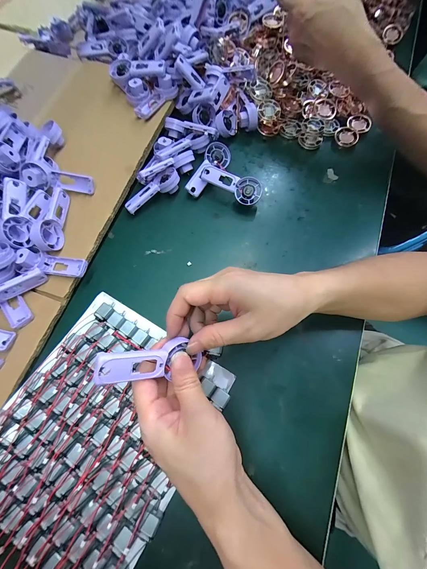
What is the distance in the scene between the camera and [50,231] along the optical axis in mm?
331

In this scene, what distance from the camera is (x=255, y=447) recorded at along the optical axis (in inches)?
10.67

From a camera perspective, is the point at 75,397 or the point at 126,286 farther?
the point at 126,286

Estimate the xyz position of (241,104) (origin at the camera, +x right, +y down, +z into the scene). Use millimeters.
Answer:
(49, -307, 422)

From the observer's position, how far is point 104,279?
0.345 metres

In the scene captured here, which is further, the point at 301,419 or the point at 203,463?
the point at 301,419

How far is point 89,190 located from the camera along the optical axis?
1.179 feet

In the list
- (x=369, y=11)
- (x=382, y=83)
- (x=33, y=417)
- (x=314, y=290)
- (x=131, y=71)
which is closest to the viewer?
(x=314, y=290)

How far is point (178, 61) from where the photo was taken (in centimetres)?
38.6

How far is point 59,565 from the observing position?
0.227 meters

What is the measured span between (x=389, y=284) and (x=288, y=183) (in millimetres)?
220

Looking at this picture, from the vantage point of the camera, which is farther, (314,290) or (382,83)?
(382,83)

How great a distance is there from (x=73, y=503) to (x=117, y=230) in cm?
32.3

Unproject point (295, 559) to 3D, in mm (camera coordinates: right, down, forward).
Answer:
(65, 218, 196)

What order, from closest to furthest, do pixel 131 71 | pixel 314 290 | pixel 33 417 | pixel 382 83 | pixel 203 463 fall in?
pixel 203 463 → pixel 314 290 → pixel 33 417 → pixel 382 83 → pixel 131 71

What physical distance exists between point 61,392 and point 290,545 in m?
0.265

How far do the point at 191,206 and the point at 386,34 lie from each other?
1.860 ft

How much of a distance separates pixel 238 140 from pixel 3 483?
21.49 inches

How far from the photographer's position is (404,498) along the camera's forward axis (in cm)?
21.9

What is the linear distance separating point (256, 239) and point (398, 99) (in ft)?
0.859

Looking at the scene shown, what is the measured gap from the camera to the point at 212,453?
180 mm

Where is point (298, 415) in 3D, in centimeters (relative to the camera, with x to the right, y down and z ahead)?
(9.8, 15.1, 28.4)

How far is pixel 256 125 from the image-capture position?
42.2 centimetres
